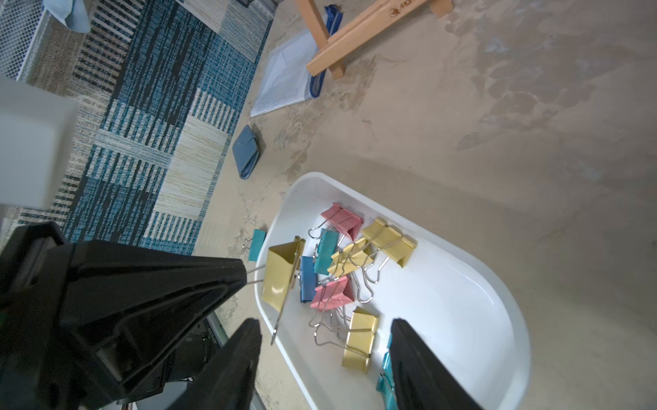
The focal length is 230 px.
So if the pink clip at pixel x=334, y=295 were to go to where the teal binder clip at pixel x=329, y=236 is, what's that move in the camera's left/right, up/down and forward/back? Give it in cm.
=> left: 0.4, then up: 5.6, then forward: 3.1
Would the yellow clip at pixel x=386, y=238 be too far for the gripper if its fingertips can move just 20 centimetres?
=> no
